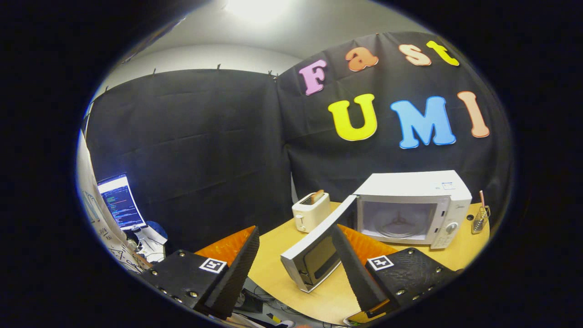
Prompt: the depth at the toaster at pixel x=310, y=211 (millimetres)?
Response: approximately 629 millimetres

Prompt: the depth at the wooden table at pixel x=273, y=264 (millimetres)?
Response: approximately 470 millimetres

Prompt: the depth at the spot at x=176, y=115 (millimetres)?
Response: approximately 694 millimetres

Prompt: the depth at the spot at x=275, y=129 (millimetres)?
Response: approximately 1190 millimetres

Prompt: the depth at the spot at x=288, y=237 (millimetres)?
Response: approximately 663 millimetres

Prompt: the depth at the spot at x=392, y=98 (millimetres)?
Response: approximately 624 millimetres

